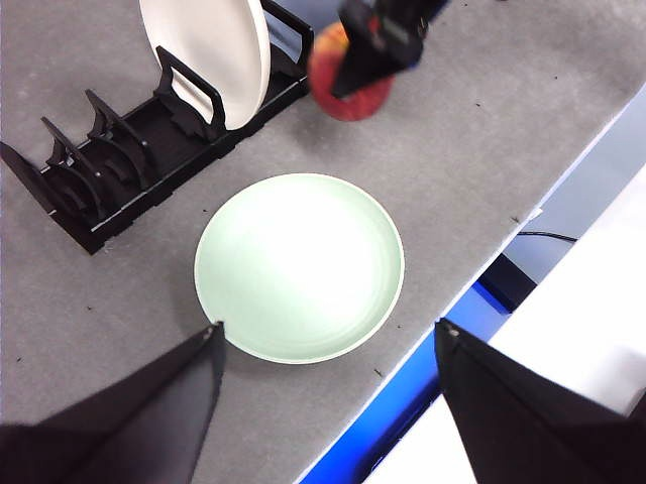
the cream-white plate at (207, 50) camera depth	49.8 centimetres
distance between the surface at (68, 329) and the cream-white plate at (207, 50)	31.8 centimetres
distance from camera to the red apple at (355, 106)	46.4 centimetres
the surface at (506, 320) camera range	44.6 centimetres
closer to viewer the black plate rack at (151, 130) vs the pale green plate at (300, 266)	The pale green plate
